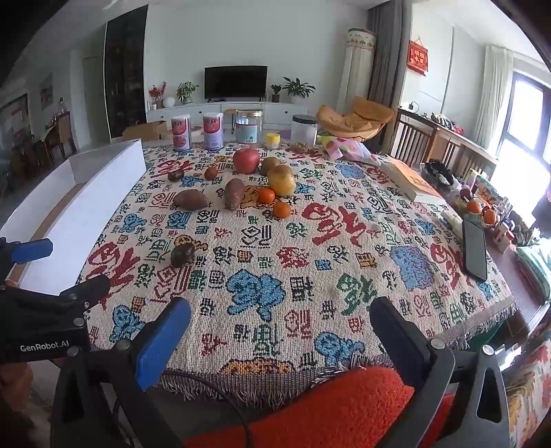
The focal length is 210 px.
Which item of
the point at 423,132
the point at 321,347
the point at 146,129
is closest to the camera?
the point at 321,347

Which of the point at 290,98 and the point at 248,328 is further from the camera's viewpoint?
the point at 290,98

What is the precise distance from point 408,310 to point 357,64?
299.6cm

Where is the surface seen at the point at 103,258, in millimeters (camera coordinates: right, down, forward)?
(-293, 36, 266)

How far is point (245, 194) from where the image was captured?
1.404 feet

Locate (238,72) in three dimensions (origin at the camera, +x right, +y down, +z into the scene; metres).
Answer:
(-0.533, -2.226, 2.206)

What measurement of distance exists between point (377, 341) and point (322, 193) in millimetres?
330

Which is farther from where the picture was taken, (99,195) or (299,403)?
(99,195)

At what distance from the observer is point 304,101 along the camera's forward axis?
253.7 centimetres

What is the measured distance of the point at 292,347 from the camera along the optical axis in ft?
0.69

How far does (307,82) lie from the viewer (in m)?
2.35

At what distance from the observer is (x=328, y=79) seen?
7.583 feet

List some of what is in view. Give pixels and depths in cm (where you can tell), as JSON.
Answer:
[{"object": "patterned cloth", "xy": [310, 262], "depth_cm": 30.6}, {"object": "phone", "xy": [474, 250]}]

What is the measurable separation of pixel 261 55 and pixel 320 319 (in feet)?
10.34

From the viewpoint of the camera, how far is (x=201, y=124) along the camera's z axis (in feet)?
8.31

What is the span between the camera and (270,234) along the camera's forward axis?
343mm

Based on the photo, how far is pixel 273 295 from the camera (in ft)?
0.85

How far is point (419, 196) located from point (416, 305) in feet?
1.17
